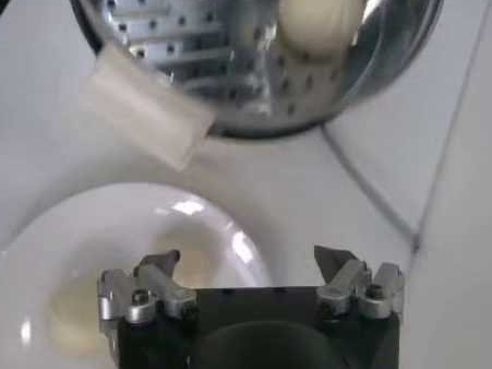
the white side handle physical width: 4.3 centimetres.
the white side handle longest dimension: 8.4 centimetres.
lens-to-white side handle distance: 23.9 centimetres.
